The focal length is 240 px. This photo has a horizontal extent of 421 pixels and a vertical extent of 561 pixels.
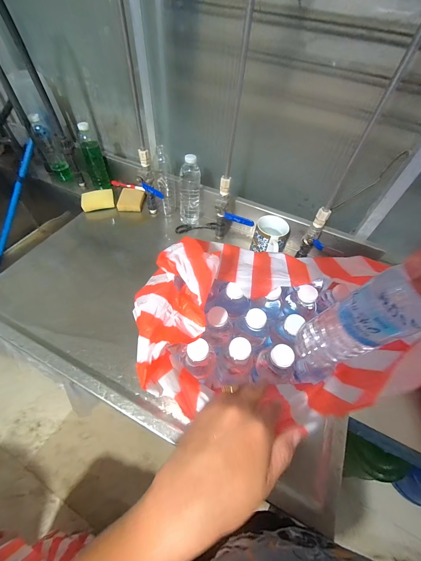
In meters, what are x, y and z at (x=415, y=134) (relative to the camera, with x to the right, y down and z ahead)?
(0.538, -0.382, 0.629)

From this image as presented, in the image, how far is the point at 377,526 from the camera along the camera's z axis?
1021 mm

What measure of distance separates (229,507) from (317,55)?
0.918m

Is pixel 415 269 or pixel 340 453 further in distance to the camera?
pixel 340 453

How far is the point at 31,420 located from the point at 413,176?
169.7cm

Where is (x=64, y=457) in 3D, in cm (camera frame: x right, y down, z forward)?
(-66.6, 81.2, 109.7)

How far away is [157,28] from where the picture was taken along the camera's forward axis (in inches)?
23.61

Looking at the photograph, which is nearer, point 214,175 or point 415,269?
point 415,269

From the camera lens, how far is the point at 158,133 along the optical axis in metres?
0.760

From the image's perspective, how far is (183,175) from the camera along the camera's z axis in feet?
2.185

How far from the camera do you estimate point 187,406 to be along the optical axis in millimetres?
272

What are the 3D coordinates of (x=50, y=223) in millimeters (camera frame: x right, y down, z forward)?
(-817, -294, 1228)

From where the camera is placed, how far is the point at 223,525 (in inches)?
6.65

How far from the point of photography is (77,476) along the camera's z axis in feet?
3.387

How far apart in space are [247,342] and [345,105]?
719mm

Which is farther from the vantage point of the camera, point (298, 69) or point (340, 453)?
point (298, 69)

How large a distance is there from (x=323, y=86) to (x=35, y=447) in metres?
1.746

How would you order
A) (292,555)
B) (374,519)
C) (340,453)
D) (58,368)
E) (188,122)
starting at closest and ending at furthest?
(292,555) → (340,453) → (58,368) → (188,122) → (374,519)

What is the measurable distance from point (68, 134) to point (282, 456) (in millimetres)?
1188

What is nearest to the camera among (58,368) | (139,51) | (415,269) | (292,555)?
(415,269)

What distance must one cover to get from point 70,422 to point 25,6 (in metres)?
1.573

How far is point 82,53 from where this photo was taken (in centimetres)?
74.6

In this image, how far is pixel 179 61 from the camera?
26.20 inches
